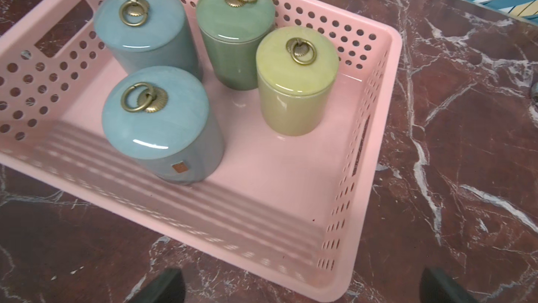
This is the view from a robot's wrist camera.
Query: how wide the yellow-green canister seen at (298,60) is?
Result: 72 mm
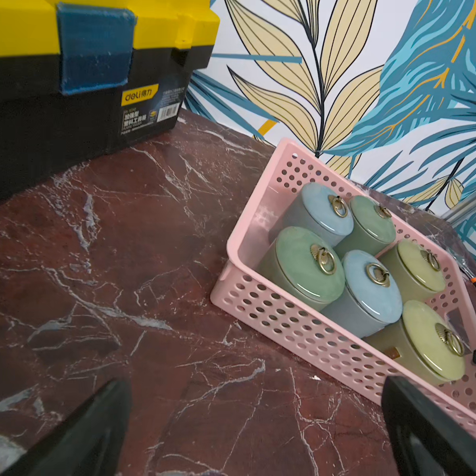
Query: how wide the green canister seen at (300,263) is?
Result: 82 mm
